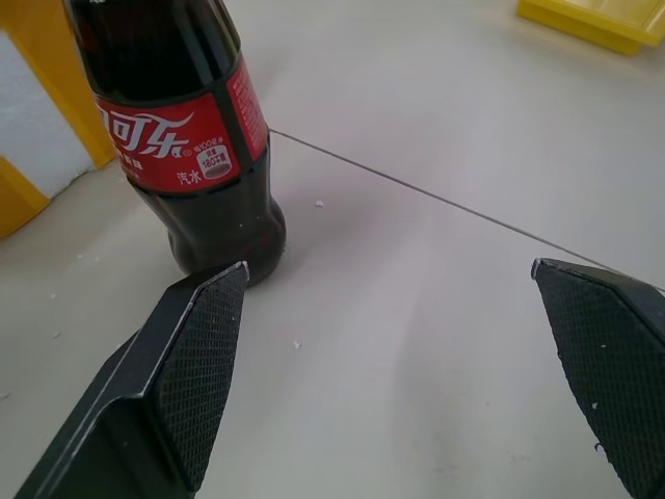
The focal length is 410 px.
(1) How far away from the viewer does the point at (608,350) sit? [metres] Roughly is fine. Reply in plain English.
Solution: The camera is separated from the point at (608,350) by 0.07 m.
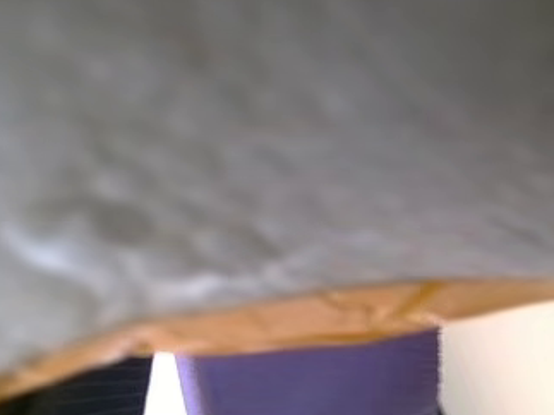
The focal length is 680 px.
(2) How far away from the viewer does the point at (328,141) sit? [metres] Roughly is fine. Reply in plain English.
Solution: The camera is separated from the point at (328,141) by 0.05 m.
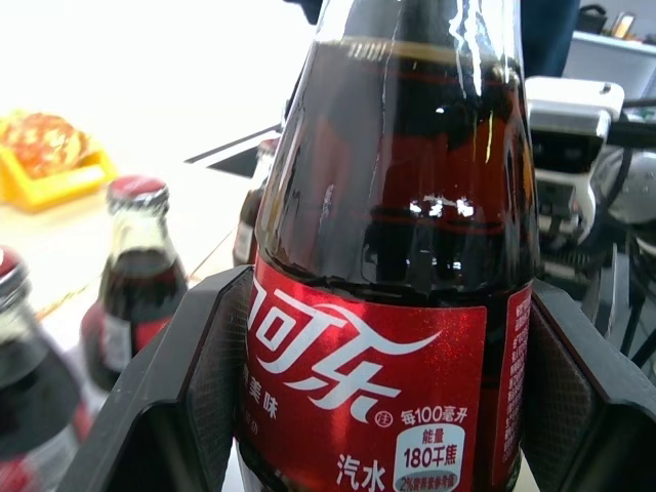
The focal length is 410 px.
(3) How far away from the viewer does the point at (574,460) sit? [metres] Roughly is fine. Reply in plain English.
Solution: The camera is separated from the point at (574,460) by 0.06 m.
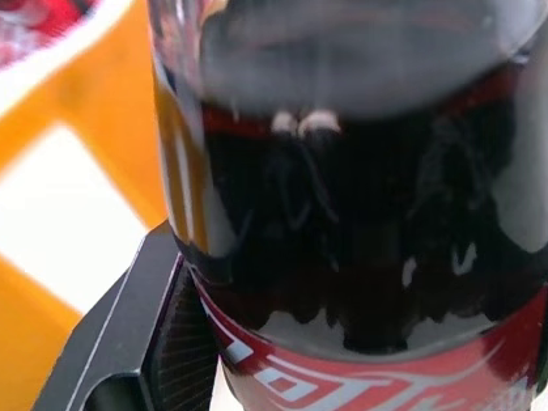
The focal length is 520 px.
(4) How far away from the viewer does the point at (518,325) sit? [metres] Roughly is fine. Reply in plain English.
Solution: The camera is separated from the point at (518,325) by 0.06 m.
